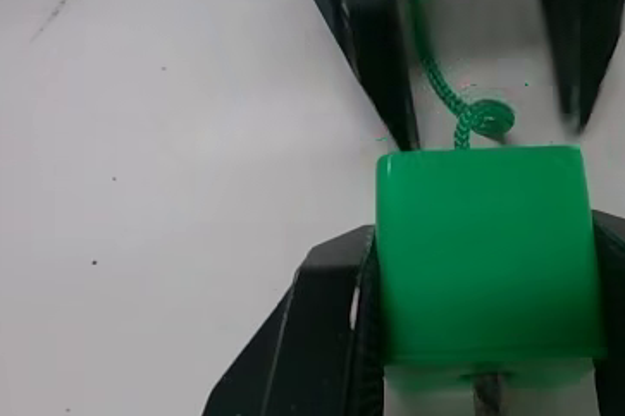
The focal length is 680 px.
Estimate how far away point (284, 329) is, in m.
0.069
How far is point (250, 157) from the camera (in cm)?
11.7
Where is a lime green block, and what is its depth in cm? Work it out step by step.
Position in the image: (486, 238)
Opposite edges: (484, 151), (493, 370)
Size in the image = √((493 − 484)² + (370 − 151)²) = 219 px
True size ≈ 2.7 cm
Distance from the camera = focal length × true size / size in the image = 680 × 2.7 / 219 = 8.4 cm
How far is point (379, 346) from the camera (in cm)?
8.0
